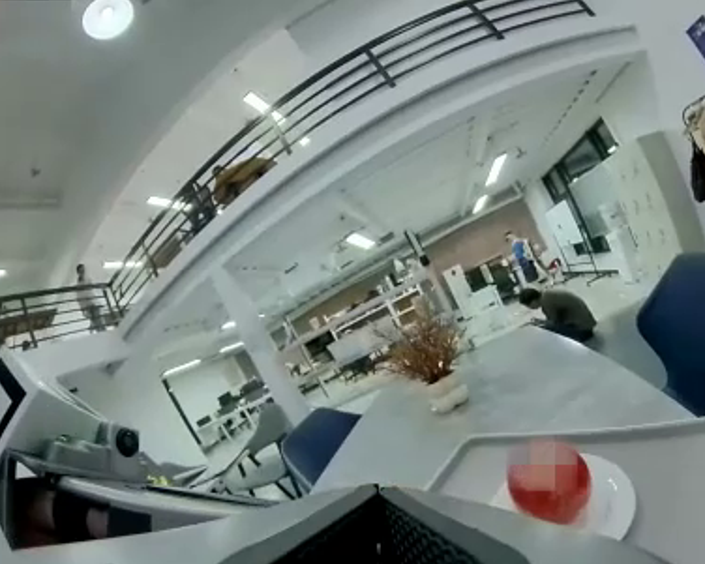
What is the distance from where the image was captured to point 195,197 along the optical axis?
3563 millimetres

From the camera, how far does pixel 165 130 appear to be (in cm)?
367.3

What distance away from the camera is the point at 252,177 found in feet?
11.315

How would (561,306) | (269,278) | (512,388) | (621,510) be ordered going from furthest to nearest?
1. (269,278)
2. (561,306)
3. (512,388)
4. (621,510)

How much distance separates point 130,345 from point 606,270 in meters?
8.143

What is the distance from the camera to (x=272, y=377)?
3.000m

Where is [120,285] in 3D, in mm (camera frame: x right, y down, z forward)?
(-3831, -122, 4136)

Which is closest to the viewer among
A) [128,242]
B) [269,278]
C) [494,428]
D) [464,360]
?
[494,428]

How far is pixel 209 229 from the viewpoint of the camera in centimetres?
310.9

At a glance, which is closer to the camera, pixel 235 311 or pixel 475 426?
pixel 475 426

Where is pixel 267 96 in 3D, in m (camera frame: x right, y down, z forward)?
(-1.551, -3.409, 4.917)

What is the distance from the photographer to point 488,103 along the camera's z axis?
243.5 centimetres

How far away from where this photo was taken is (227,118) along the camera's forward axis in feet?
16.418

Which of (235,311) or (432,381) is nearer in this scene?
(432,381)

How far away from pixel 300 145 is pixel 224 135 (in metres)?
3.090

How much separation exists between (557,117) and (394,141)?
124.93 inches

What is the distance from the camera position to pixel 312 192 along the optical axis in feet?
9.212

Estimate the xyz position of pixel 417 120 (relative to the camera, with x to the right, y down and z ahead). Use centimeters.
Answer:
(55.2, -148.5, 248.9)

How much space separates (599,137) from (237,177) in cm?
531.6

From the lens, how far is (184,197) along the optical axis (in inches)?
142.85

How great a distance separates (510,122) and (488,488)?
14.616 ft

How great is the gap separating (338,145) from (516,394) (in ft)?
8.944

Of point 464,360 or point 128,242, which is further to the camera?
point 128,242
